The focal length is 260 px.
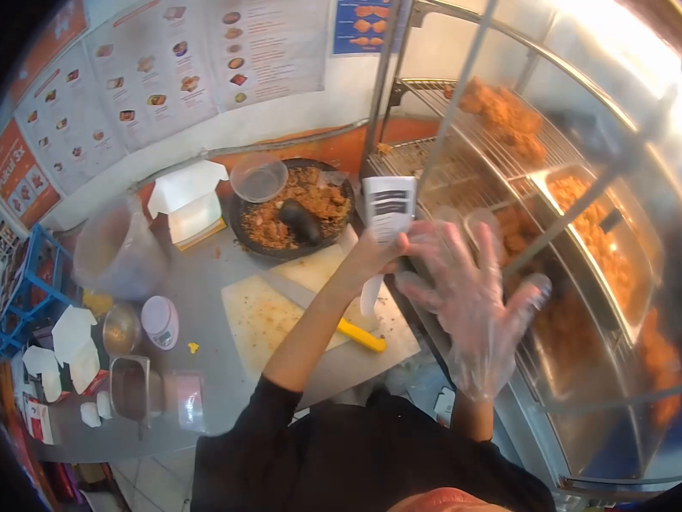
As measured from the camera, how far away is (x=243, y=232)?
684mm

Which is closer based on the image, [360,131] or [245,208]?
[245,208]

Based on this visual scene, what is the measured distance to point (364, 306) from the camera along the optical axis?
0.35 metres

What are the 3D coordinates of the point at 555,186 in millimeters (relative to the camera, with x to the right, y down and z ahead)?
(393, -138, 354)

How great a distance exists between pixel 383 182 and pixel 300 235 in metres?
0.41

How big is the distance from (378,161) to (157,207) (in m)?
0.70

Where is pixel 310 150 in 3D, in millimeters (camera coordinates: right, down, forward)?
(-108, -355, 830)

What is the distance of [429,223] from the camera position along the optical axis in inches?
12.03

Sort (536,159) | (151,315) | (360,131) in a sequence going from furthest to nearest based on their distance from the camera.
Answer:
(360,131), (151,315), (536,159)

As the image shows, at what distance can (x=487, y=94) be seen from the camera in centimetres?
44.4

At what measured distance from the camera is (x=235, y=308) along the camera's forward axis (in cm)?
62.8

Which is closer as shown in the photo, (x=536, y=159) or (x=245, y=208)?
(x=536, y=159)

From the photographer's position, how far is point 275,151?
30.79 inches

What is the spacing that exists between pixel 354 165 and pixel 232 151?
0.45 meters

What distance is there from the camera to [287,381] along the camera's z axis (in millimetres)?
360

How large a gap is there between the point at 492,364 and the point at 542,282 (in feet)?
0.38

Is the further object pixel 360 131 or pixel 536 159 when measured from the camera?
pixel 360 131

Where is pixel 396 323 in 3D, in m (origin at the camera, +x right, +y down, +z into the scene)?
(0.137, 0.168, 0.631)

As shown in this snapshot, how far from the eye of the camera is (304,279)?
657 millimetres

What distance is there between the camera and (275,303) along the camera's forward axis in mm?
636

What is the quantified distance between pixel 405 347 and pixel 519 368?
286 mm

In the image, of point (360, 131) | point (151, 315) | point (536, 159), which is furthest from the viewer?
point (360, 131)

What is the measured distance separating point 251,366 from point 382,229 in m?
0.46
